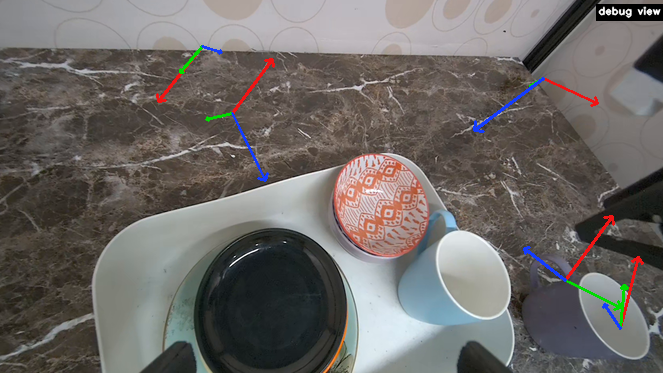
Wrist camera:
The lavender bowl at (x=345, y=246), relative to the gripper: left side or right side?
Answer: Right
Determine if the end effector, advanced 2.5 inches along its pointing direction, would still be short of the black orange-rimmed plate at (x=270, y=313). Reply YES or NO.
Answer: YES
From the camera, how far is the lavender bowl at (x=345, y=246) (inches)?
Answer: 12.1 inches
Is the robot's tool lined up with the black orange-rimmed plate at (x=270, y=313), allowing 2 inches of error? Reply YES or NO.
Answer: NO
